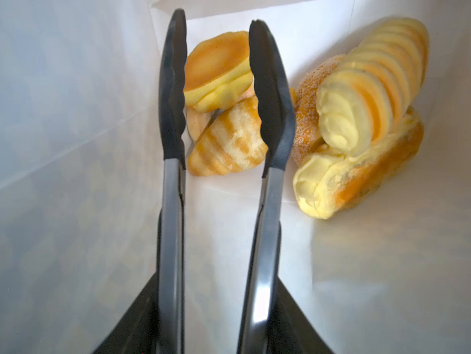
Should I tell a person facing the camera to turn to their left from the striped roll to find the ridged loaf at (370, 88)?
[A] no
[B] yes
B
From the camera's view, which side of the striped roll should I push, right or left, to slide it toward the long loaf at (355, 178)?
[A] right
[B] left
B
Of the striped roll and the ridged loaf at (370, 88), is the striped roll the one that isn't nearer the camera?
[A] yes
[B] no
A
